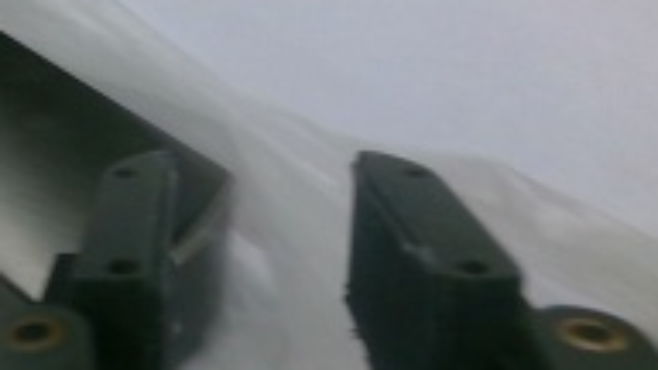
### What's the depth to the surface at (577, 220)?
23.2 centimeters

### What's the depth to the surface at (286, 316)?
20.1 centimeters

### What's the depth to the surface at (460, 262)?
8.0 centimeters

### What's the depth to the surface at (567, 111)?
26.2 centimeters

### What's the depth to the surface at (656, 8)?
30.7 centimeters

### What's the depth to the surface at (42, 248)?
11.6 centimeters

